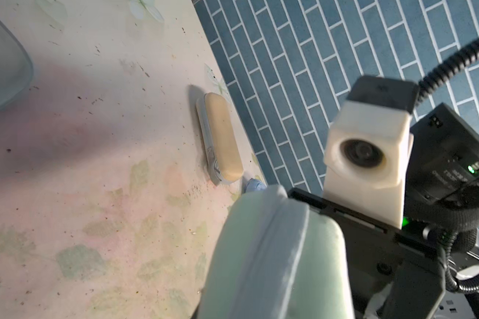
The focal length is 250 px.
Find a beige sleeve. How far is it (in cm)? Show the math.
Location: (221, 135)
Edges: (207, 93), (229, 183)
Apparent span = sqrt((229 - 207)**2 + (183 - 93)**2) = 93 px
Physical span ~ 16.8 cm
Depth = focal length * physical span / apparent span = 250 * 16.8 / 93 = 45.2 cm
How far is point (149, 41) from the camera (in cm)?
44.1
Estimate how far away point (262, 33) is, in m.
0.678
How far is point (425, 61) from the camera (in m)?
0.587
